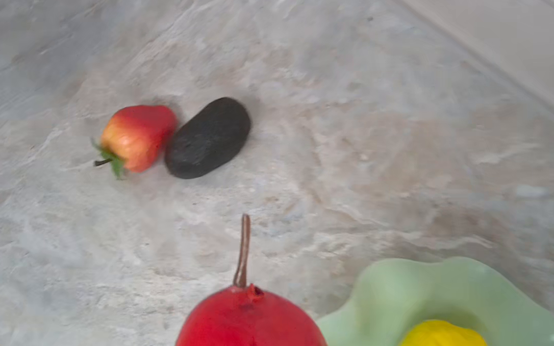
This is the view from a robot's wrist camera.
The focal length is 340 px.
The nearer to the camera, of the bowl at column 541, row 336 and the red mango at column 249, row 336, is the red mango.
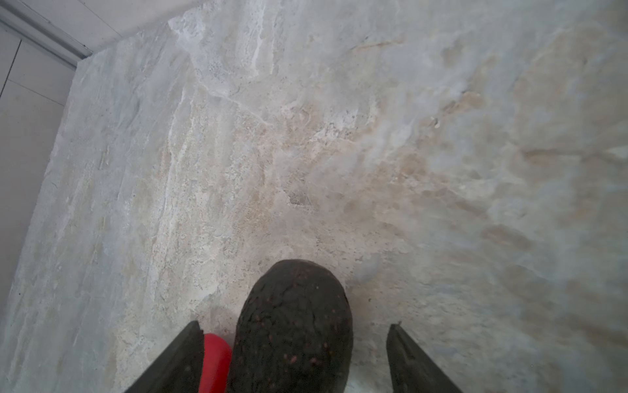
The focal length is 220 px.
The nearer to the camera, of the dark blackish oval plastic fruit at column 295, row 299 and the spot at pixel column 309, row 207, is the dark blackish oval plastic fruit at column 295, row 299.
